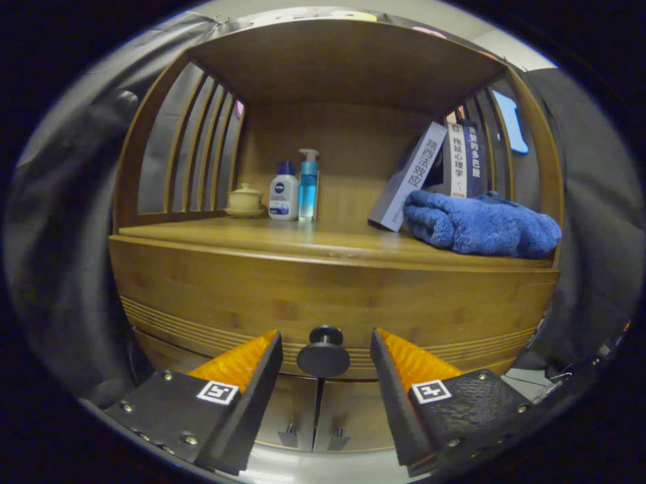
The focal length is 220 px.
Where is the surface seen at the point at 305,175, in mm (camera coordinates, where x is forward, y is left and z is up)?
(440, 37, 159)

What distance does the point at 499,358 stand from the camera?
0.529ft

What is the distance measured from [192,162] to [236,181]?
0.198 m

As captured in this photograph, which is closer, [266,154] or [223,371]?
[223,371]

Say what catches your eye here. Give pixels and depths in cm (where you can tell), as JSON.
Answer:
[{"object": "drawer", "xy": [332, 299], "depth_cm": 16.2}, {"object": "blue towel", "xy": [480, 225], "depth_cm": 16.0}, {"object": "counter", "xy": [272, 236]}, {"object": "white lotion bottle", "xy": [282, 193], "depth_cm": 43.7}, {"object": "blue pump bottle", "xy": [308, 183], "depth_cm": 44.8}, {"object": "little lidded cup", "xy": [245, 199], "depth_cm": 43.3}]

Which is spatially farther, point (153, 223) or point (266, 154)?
point (266, 154)

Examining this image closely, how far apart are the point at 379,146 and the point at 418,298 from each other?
475 mm

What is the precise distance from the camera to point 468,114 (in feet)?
1.035

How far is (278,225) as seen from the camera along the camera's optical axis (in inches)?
13.21

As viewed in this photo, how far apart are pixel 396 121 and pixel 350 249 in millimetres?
514

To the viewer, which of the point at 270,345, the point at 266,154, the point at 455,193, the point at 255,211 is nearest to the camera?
the point at 270,345

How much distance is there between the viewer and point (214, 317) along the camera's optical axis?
6.65 inches

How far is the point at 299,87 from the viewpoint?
39.9 cm

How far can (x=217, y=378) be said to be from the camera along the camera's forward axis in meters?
0.073

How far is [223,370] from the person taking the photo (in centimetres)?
8.1

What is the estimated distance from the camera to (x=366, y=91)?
0.402 m

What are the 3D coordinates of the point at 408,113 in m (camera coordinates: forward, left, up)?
(0.468, -0.227, 0.407)

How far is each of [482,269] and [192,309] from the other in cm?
26.5
